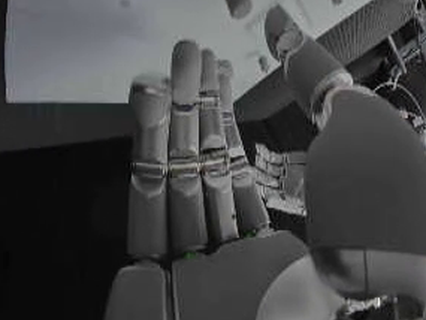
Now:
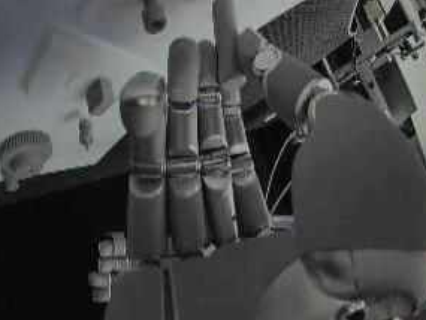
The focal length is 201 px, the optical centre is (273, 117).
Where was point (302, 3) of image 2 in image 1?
out of view
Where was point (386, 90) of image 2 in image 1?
out of view
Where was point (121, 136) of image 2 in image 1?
[256, 82]
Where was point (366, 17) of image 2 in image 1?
out of view
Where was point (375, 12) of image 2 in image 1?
out of view
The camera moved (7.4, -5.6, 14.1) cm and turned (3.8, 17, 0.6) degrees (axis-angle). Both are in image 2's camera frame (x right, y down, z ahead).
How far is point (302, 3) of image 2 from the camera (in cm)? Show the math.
In image 1: out of view, so can't triangulate
Estimated depth: about 24.6 cm
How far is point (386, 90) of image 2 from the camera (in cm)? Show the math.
In image 1: out of view, so can't triangulate
Estimated depth: about 121.4 cm
